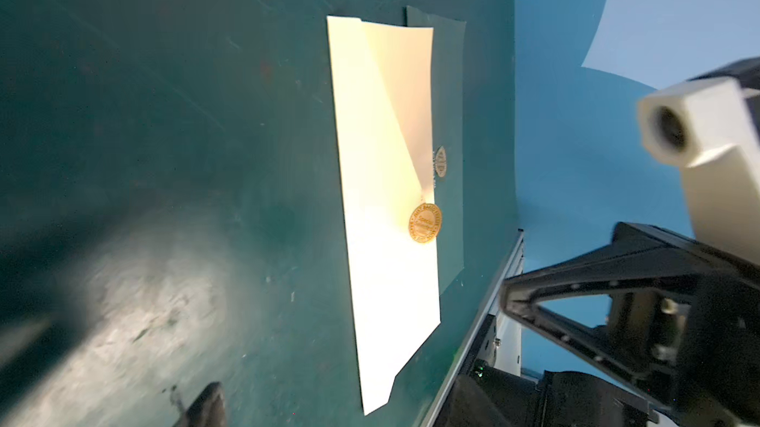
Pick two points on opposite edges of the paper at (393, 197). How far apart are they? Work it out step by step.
Physical size ~ 22.4 cm
Edge pixels: (379, 24), (407, 361)
Size in the image = sqrt((407 - 379)**2 + (361 - 24)**2) = 338 px
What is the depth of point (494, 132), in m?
0.43
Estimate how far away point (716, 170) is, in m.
0.16
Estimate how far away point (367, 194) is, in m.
0.22
